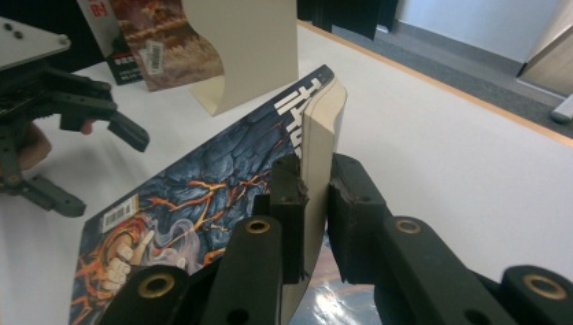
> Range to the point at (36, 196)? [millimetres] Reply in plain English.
Estimated at 212 millimeters.
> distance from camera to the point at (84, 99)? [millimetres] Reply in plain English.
Maybe 260 millimeters.
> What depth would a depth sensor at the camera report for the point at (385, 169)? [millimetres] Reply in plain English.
304 millimeters from the camera.
